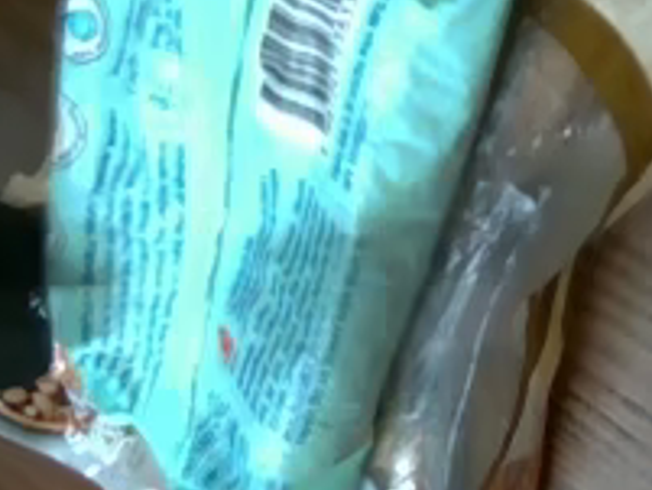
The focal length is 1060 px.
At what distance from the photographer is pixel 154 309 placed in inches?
6.70

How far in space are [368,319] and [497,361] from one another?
0.068 feet

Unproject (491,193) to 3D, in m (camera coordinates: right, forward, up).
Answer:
(0.022, 0.141, 0.007)

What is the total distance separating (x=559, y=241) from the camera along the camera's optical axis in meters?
0.14

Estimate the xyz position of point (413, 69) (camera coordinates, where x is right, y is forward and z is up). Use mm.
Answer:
(11, 130, 22)

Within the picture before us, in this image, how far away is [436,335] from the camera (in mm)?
150

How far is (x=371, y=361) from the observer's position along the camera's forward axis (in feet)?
0.49

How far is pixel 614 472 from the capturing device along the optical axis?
7.42 inches

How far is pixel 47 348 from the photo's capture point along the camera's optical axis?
17.3 cm

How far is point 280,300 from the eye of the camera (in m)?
0.15

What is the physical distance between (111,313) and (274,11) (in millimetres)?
63

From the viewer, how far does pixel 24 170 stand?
286 millimetres

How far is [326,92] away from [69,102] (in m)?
0.05

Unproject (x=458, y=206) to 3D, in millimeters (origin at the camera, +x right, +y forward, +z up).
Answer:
(18, 142, 5)

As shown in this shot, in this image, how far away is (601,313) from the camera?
180 mm
